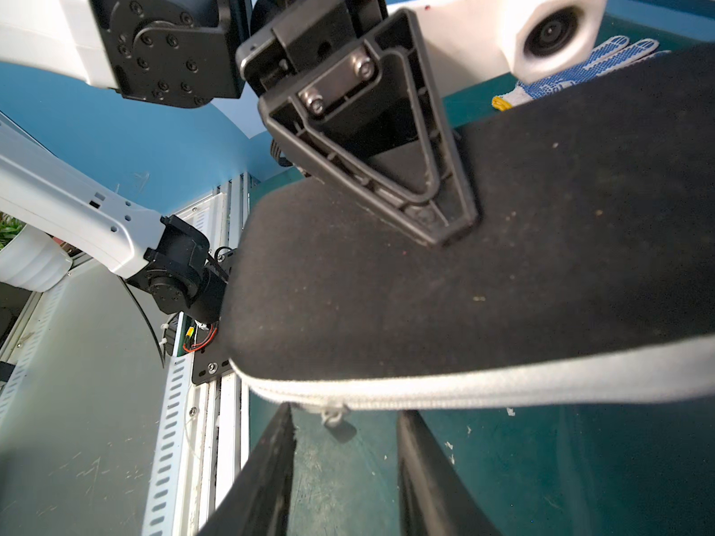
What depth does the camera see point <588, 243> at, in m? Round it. approximately 0.08 m
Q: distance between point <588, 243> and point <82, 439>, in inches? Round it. approximately 24 in
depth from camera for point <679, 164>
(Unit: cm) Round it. approximately 8 cm
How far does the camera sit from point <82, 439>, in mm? approximately 414 mm
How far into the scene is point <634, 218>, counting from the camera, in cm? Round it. approximately 8 cm
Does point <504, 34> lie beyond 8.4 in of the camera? no
